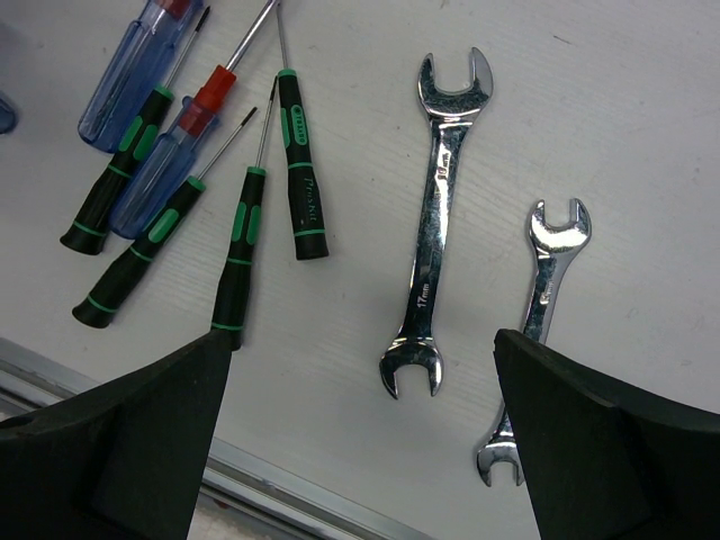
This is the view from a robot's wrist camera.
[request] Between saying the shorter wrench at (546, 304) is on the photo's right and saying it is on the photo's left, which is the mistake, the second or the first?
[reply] The second
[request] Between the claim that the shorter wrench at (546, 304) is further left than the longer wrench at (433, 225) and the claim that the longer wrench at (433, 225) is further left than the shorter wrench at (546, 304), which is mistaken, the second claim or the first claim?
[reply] The first claim
